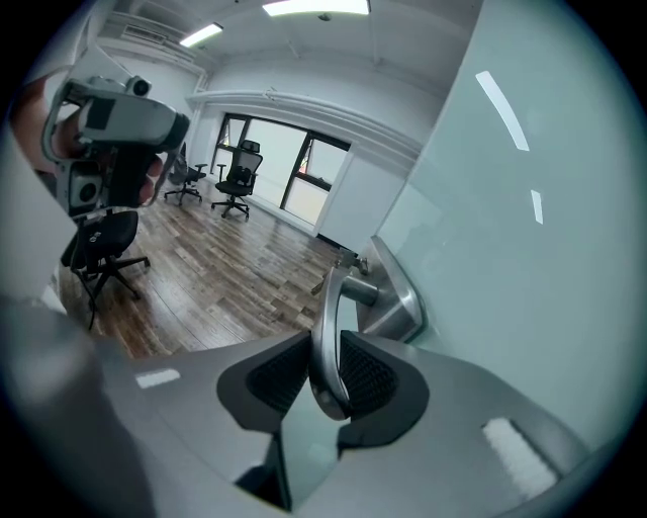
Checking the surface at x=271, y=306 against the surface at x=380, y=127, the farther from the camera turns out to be the surface at x=380, y=127.
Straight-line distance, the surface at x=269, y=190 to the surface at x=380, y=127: two hundred nineteen centimetres.
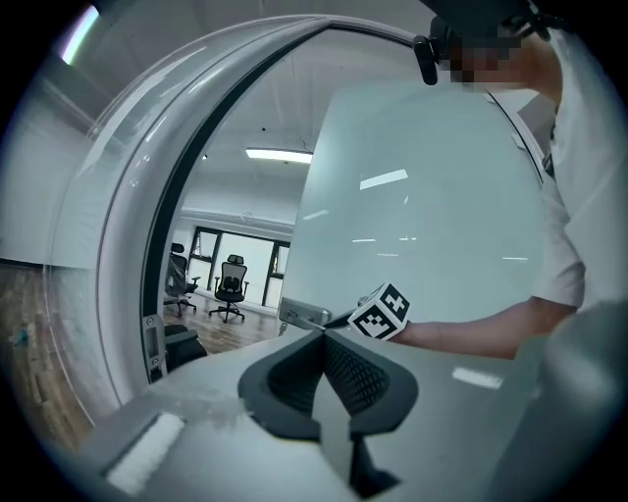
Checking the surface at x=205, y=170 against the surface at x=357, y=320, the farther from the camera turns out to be the surface at x=205, y=170.
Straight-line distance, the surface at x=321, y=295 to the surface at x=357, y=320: twenty-three centimetres.
